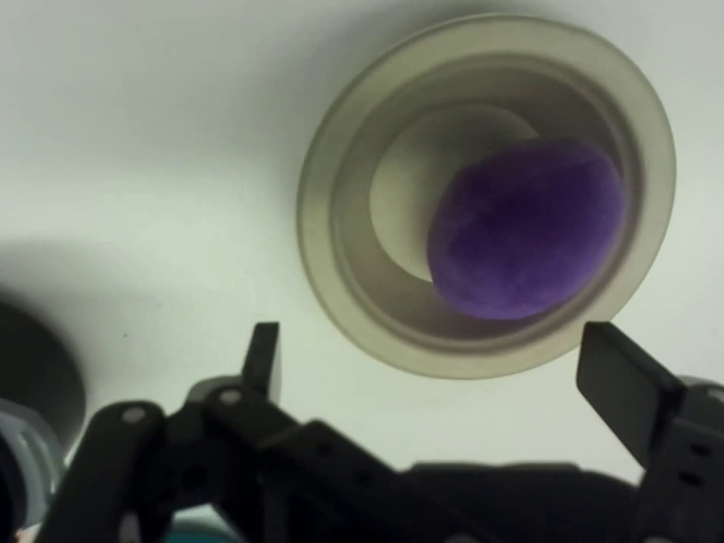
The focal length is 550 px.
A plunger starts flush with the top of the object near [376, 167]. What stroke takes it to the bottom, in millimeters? 37 millimeters
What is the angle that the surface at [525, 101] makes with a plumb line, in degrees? 35°
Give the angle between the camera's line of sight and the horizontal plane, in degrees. 67°
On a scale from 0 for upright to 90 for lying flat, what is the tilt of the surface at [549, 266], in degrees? 86°
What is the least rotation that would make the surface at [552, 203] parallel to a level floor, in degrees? 29°
